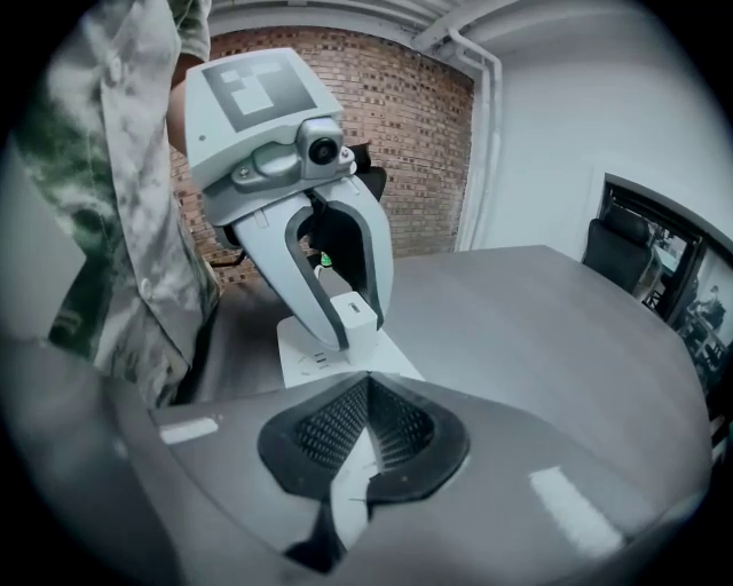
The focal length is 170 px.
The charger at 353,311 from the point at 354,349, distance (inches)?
1.0in
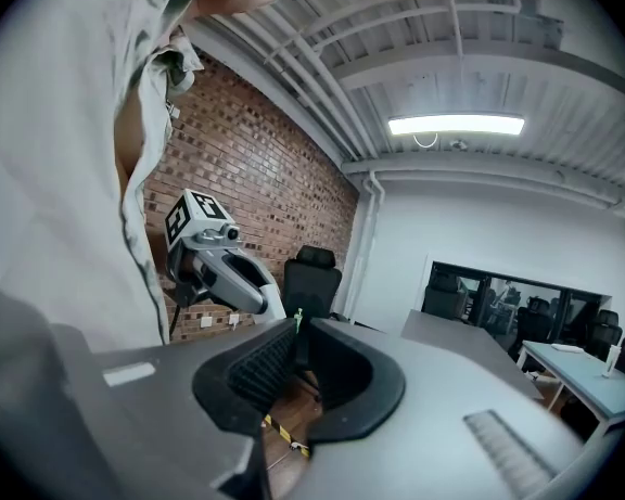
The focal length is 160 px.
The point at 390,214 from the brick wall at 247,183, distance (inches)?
81.2in
